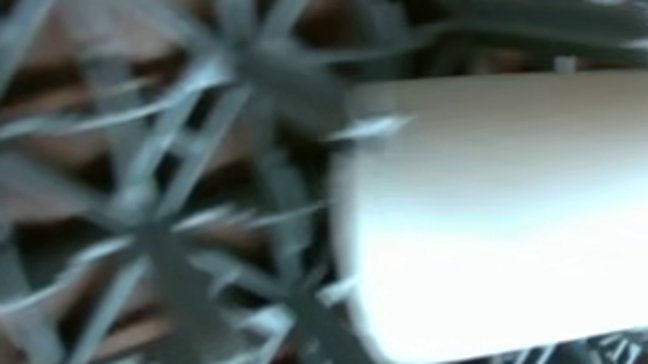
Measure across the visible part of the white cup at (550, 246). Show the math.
Physical size ≈ 6.1 cm
Endpoints: (531, 75), (561, 340)
Size in pixels = √((561 − 531)² + (340 − 75)²) = 267 px
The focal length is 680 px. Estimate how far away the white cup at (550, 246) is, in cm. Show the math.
Distance = focal length × physical size ÷ size in pixels = 680 × 6.1 ÷ 267 = 15.5 cm
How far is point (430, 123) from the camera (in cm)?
14.7
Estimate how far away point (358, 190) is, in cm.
14.4
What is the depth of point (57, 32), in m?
0.161
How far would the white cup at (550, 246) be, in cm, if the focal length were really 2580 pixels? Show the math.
Distance = focal length × physical size ÷ size in pixels = 2580 × 6.1 ÷ 267 = 58.9 cm
